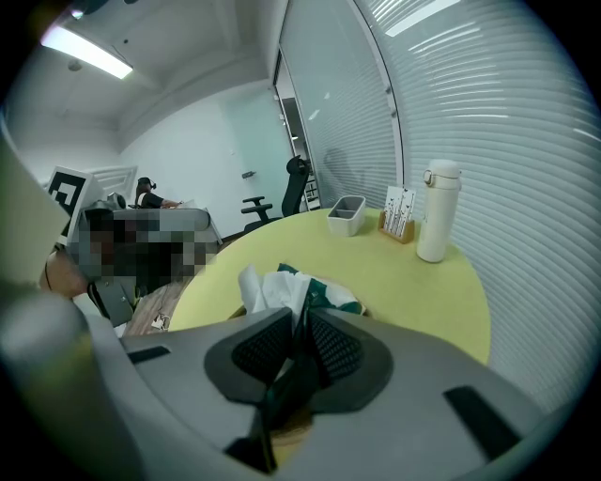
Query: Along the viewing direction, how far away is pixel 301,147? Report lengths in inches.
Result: About 78.3 in.
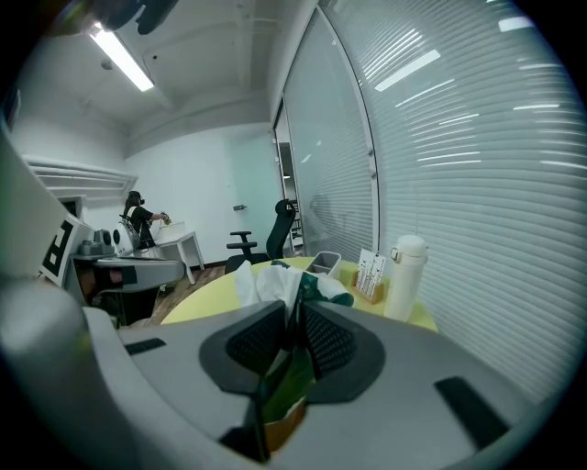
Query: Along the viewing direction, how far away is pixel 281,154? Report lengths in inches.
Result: About 84.8 in.
